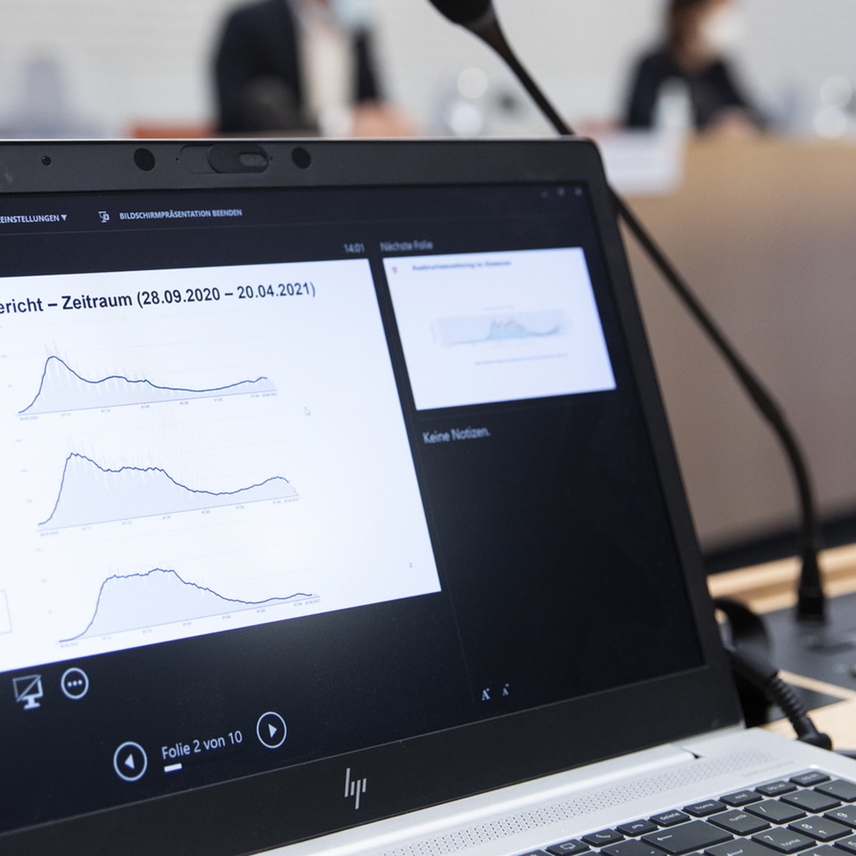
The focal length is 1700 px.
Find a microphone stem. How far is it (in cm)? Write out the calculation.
Location: (720, 342)
Edge pixels: (489, 9), (823, 621)
Size in pixels = sqrt((823 - 489)^2 + (621 - 9)^2) = 697 px
Physical size ≈ 32.6 cm
Depth = focal length * physical size / size in pixels = 1700 * 32.6 / 697 = 79.5 cm
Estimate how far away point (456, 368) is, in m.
0.61
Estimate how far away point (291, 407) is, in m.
0.58
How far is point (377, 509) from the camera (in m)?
0.58
